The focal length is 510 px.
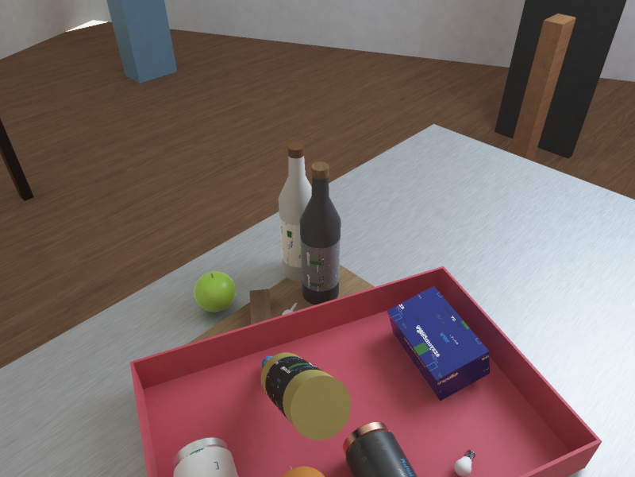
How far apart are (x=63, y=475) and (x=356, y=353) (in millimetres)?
503

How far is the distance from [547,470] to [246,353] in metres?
0.509

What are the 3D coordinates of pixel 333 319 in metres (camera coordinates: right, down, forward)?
(0.031, 0.152, 0.962)

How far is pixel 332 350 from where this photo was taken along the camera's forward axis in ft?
3.063

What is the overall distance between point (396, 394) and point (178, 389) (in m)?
0.371

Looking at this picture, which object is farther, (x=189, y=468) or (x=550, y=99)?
(x=550, y=99)

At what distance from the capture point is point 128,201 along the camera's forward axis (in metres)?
2.469

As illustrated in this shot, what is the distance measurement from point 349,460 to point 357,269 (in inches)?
18.16

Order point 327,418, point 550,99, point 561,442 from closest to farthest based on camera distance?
point 327,418 → point 561,442 → point 550,99

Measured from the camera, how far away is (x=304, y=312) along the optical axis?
3.012 ft

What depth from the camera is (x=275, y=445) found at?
2.596 ft

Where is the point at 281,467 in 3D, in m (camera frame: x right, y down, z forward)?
(-0.054, 0.343, 0.765)

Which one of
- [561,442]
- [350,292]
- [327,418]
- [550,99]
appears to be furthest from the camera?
[550,99]

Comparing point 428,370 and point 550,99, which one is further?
point 550,99

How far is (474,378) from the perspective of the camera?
2.785 ft

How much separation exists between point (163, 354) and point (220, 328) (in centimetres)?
15.6

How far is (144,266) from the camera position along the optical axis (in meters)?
2.101

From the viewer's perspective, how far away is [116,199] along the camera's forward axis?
8.135 feet

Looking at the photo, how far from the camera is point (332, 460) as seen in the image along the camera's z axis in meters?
0.772

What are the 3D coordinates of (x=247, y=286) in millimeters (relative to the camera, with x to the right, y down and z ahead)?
(-148, 101, 1070)

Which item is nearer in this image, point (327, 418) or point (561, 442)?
point (327, 418)

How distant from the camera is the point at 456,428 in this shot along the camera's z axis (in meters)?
0.812

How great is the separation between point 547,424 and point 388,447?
0.290 metres
